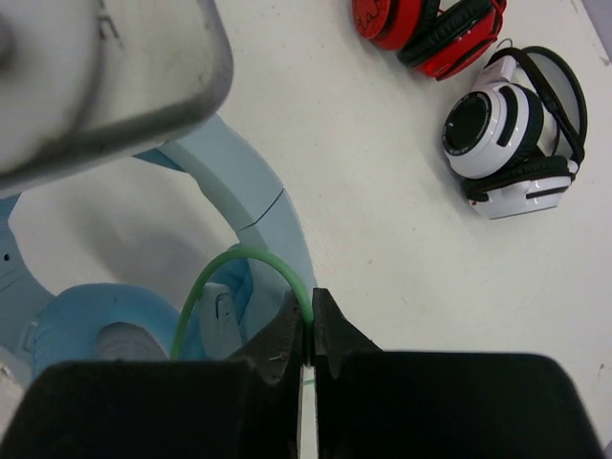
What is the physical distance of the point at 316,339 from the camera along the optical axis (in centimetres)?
9.2

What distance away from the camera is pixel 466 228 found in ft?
1.461

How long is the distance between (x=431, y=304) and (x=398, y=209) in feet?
0.394

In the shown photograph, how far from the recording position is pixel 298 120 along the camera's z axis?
379mm

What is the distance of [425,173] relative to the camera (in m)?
0.424

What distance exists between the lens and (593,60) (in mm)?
482

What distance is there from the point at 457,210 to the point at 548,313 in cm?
20.0

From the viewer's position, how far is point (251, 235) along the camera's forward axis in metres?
0.139

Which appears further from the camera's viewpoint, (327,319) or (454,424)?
(327,319)

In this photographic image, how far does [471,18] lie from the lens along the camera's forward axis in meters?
0.332

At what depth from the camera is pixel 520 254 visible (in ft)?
1.546

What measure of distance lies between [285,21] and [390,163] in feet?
0.589

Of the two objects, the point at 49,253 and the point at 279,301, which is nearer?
the point at 279,301

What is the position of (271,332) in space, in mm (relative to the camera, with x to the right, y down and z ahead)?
(-10, 25, 95)

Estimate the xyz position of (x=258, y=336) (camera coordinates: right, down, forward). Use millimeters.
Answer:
(-13, 25, 91)

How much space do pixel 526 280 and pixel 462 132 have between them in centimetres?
22.6

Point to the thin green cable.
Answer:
(241, 251)

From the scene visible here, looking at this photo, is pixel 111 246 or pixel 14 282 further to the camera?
pixel 111 246
